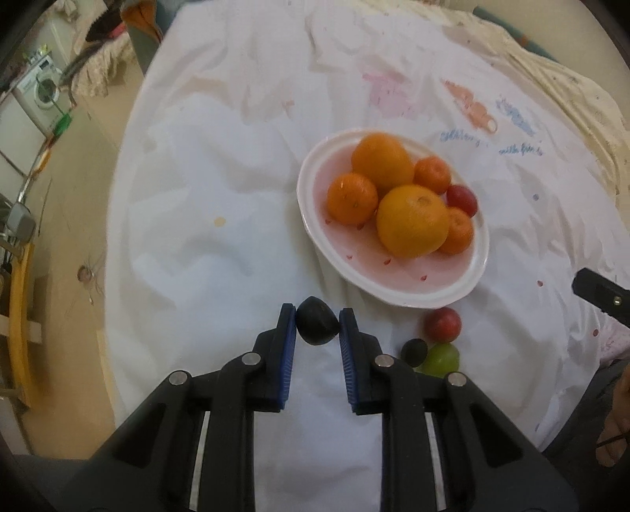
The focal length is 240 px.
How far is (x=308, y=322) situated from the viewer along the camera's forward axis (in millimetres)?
124

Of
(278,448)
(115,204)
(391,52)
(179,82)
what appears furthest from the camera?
(391,52)

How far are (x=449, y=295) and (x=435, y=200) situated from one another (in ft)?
0.256

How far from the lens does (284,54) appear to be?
11.73 inches

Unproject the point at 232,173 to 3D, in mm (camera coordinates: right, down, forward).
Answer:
(-78, -74, 207)

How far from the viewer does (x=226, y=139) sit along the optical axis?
22.0 centimetres

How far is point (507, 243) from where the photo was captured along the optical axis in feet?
0.722

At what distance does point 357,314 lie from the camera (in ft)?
0.604

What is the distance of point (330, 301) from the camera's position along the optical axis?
0.184 m

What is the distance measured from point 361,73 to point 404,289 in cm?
33.9

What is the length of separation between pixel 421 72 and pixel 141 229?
0.488 m

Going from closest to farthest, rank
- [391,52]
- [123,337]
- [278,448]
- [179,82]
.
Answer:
[278,448] → [123,337] → [179,82] → [391,52]

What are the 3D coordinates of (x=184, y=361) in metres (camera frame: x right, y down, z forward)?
(-0.093, 0.077, 0.140)

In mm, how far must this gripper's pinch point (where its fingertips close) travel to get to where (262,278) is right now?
67

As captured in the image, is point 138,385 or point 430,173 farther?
point 430,173

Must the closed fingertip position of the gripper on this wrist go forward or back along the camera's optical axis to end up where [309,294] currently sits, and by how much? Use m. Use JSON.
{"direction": "forward", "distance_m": 0.052}

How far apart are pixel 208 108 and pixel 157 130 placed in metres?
0.068

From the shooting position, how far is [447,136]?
10.48 inches

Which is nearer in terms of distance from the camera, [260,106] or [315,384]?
[315,384]

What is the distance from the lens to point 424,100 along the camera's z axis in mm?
300

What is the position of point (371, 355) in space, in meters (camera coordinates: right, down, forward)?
(0.020, 0.038, 0.083)

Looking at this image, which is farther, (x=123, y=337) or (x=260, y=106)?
(x=260, y=106)

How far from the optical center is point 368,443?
139mm

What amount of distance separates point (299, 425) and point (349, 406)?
3.9 centimetres

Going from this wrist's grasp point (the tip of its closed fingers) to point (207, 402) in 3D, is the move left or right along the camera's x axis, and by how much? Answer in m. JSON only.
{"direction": "left", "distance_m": 0.036}

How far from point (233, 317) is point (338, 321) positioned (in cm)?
8.2

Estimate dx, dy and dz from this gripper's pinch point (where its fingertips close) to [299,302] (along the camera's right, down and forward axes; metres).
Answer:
(-0.013, 0.002, 0.048)
